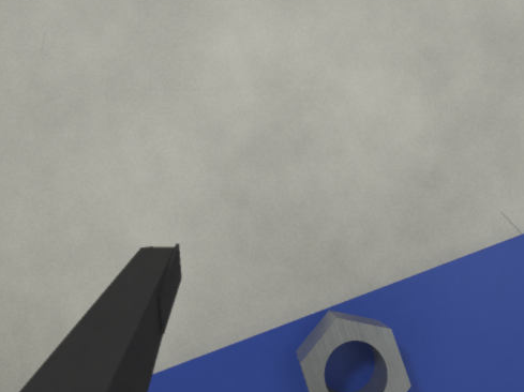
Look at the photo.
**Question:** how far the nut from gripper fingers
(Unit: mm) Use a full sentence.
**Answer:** Measured at the fingertips, my distance to the nut is 84 mm.

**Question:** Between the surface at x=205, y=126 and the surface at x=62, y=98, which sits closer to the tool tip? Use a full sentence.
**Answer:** Between the surface at x=205, y=126 and the surface at x=62, y=98, the closer to the fingers is the surface at x=205, y=126.

